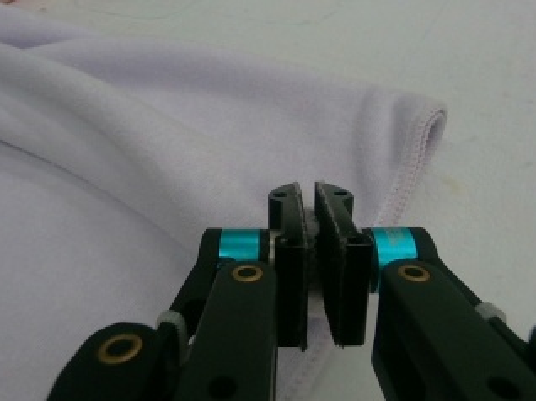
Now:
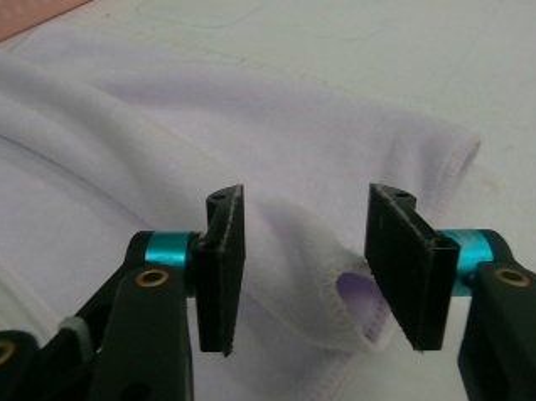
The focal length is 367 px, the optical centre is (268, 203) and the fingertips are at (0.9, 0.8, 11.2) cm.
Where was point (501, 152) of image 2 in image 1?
[463, 145]
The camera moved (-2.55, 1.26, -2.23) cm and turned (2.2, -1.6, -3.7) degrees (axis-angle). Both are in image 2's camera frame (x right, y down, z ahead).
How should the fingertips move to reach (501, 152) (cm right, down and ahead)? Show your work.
In image 1: (463, 145)
Lens distortion: small
Without the rotation = (463, 145) rotated by (-2.2, 1.6, 3.7) degrees = (478, 172)
Parallax in x = 478 - 501 = -23 px
Pixels from centre = 478 - 268 = 210 px
Depth = (focal length · move right - pixels from centre · move ahead) / parallax = (367 · (-2.55) - 210 · (-2.23)) / (-23) = (-935.85 - (-468.3)) / (-23) = -467.55 / (-23) = 20.3 cm
Right of the camera = (x - centre x) · depth / focal length = (501 - 268) · 20.3 / 367 = 12.9 cm
Down from the camera = (y - centre y) · depth / focal length = (152 - 203) · 20.3 / 367 = -2.8 cm
Offset = (right, down, depth) - fingertips = (12.9, -2.8, 20.3) - (0.9, 0.8, 11.2) = (12.0, -3.6, 9.1) cm
If I closed now, would that point be between the fingertips? no
